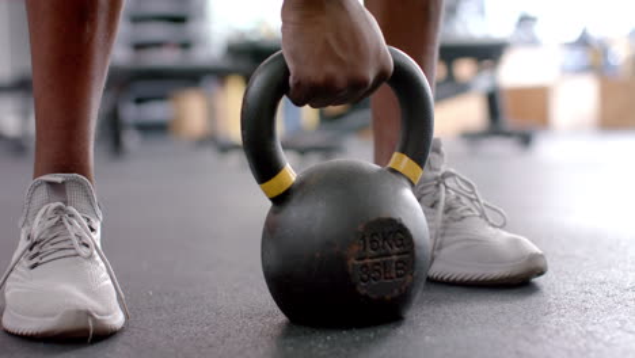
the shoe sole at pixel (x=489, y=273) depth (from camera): 110.6 centimetres
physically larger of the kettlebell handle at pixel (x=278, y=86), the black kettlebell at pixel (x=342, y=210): the black kettlebell
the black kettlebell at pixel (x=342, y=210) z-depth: 93.4 centimetres
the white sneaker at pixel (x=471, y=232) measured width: 10.6 centimetres
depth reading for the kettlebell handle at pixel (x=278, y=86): 92.3 centimetres
